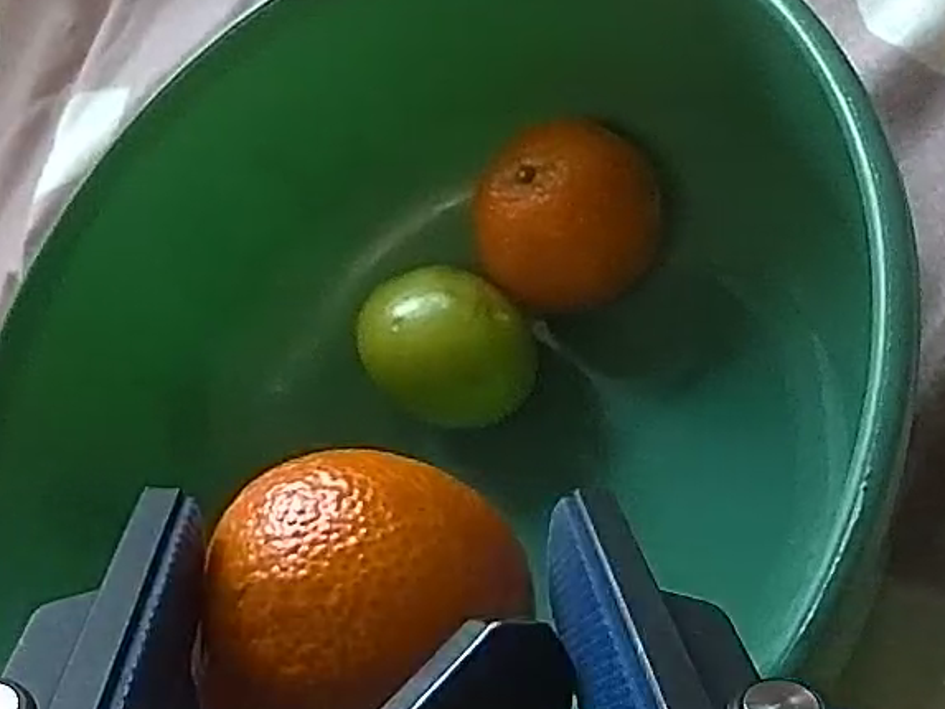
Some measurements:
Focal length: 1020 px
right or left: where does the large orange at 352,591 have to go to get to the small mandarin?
right

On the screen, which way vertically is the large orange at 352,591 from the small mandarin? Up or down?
down

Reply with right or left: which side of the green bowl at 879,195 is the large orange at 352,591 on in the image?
left

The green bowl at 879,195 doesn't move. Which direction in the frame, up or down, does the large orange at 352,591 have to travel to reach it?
up

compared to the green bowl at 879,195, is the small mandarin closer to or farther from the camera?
farther

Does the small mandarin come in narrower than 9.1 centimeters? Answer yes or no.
Yes

